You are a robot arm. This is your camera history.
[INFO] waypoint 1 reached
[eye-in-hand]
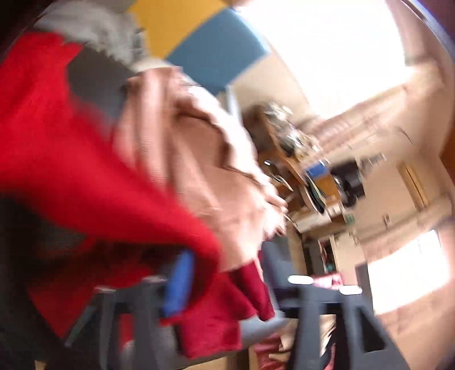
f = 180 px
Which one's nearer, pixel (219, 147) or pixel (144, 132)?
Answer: pixel (144, 132)
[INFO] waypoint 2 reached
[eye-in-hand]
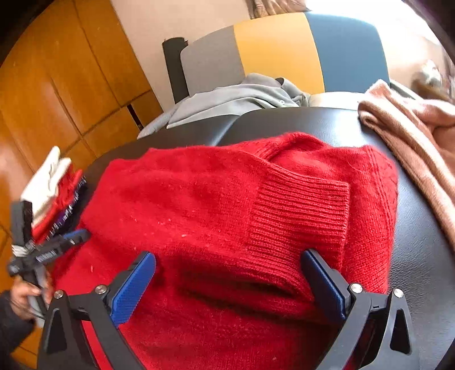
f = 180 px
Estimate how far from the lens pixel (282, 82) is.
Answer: 60.8 cm
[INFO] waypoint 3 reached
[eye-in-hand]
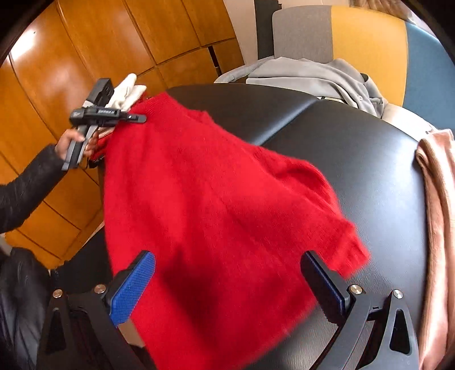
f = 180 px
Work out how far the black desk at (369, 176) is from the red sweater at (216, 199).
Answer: 21.9 cm
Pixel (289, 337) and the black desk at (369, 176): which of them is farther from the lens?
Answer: the black desk at (369, 176)
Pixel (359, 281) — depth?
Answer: 12.4 cm
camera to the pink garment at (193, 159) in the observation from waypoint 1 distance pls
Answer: 25.5 cm
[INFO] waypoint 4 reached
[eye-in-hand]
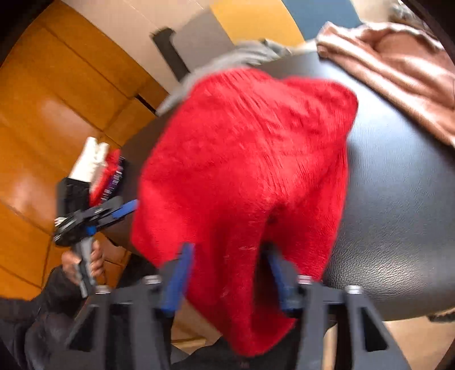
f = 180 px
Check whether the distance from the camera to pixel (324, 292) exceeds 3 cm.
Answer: yes
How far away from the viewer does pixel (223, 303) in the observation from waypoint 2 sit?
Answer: 10.8 cm
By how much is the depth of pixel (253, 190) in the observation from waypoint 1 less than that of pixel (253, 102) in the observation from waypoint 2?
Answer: 31.2 cm
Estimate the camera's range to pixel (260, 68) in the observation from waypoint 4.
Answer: 37.2 cm
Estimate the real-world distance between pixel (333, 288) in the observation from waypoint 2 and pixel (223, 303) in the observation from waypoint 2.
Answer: 7.5 cm
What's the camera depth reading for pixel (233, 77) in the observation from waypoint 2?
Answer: 76.6 cm
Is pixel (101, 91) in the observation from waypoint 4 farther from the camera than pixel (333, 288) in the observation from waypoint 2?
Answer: yes
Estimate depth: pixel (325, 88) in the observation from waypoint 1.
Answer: 112.9 cm
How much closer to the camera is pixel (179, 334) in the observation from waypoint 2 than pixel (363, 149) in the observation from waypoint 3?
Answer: 11.4 cm
